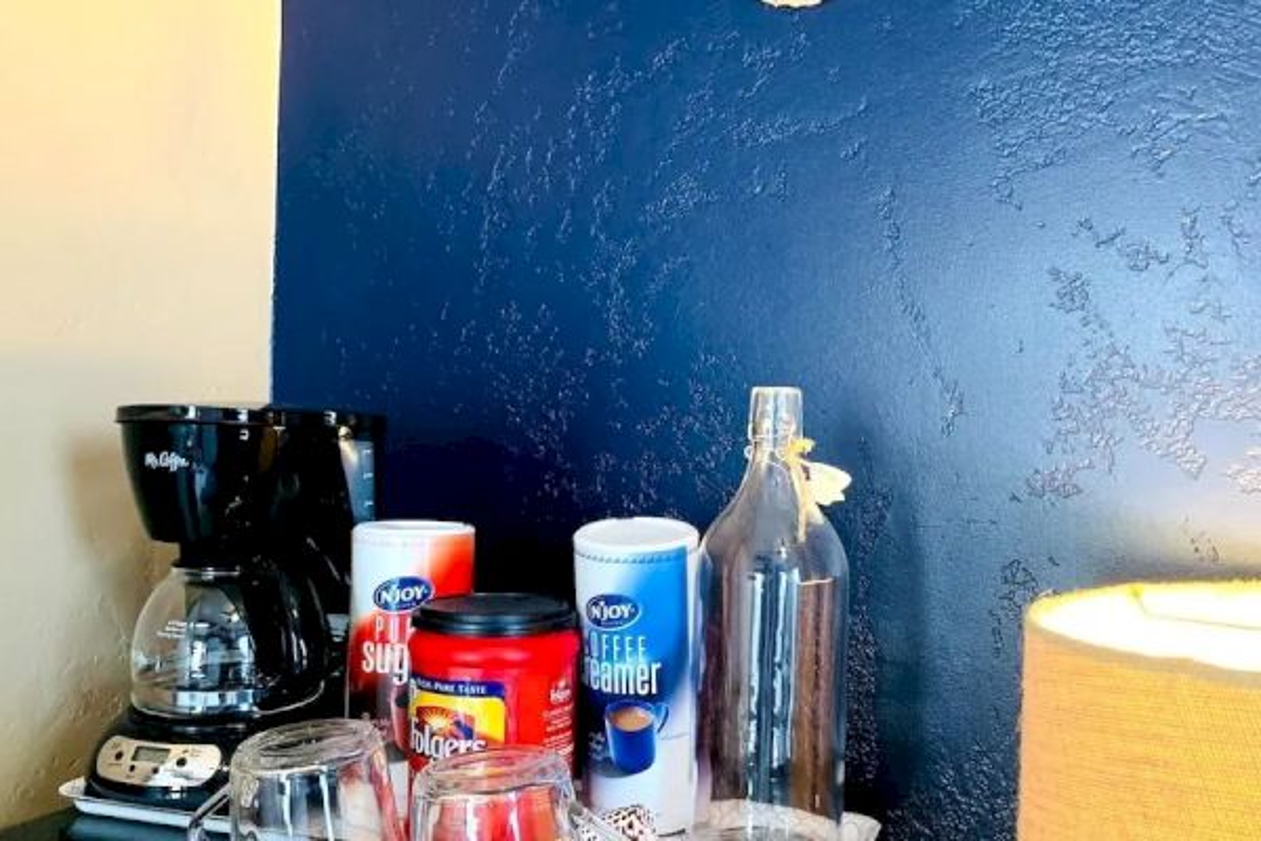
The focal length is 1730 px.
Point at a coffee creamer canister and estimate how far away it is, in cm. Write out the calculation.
Pixel: (637, 665)
Endpoints: (633, 518), (658, 829)
Apparent size = sqrt((658 - 633)^2 + (829 - 518)^2) = 312 px
Physical size: about 17.8 cm
Distance from the camera = focal length * physical size / apparent size = 1730 * 17.8 / 312 = 98.7 cm
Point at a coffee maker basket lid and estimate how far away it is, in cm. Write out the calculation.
Pixel: (246, 415)
Endpoints: (116, 413), (381, 419)
Apparent size = sqrt((381 - 116)^2 + (419 - 413)^2) = 265 px
Physical size: about 16.3 cm
Distance from the camera = focal length * physical size / apparent size = 1730 * 16.3 / 265 = 106.4 cm
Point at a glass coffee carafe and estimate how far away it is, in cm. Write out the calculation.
Pixel: (228, 644)
Endpoints: (133, 657), (322, 631)
Apparent size = sqrt((322 - 133)^2 + (657 - 631)^2) = 191 px
Physical size: about 12.0 cm
Distance from the camera = focal length * physical size / apparent size = 1730 * 12.0 / 191 = 108.7 cm
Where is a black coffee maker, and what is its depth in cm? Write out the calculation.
Pixel: (236, 587)
Endpoints: (173, 806), (286, 411)
Apparent size = sqrt((286 - 173)^2 + (806 - 411)^2) = 411 px
Physical size: about 25.8 cm
Distance from the camera = focal length * physical size / apparent size = 1730 * 25.8 / 411 = 108.6 cm
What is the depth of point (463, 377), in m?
1.253
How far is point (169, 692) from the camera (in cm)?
107.0
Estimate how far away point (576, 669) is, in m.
0.994
